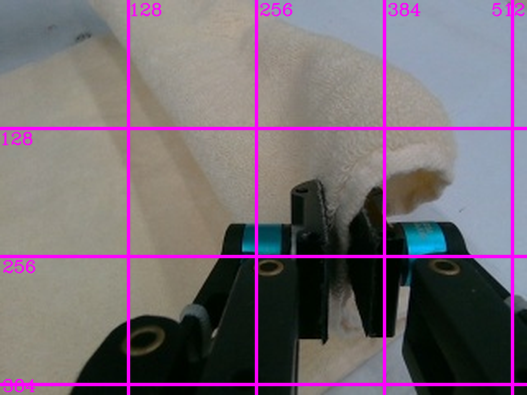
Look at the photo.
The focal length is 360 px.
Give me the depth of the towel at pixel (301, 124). 14.7 centimeters
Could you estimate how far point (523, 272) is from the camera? 16.5 centimeters
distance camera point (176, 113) 19.7 centimeters
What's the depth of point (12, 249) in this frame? 22.8 centimeters
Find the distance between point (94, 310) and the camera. 19.4 centimeters
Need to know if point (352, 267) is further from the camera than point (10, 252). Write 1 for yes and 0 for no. 0
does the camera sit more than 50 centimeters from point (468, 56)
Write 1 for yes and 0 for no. 0
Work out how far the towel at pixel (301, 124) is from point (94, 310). 14.5 centimeters
